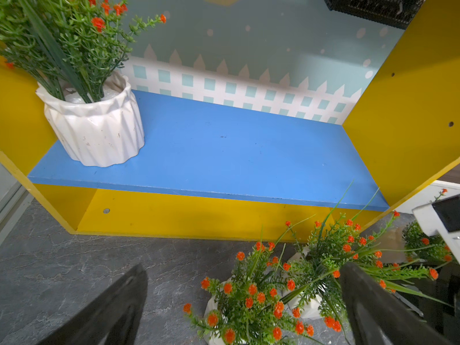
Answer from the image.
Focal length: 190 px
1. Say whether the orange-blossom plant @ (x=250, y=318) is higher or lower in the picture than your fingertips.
lower
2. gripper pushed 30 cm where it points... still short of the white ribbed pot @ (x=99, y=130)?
no
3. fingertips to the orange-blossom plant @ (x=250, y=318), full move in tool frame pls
right by 0.7 cm, down by 9.5 cm, forward by 3.0 cm
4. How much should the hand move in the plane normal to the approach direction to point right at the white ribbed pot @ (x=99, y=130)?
left by 15.3 cm, up by 2.8 cm
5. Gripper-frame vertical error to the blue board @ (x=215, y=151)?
down by 2.7 cm
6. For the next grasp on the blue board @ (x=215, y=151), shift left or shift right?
left
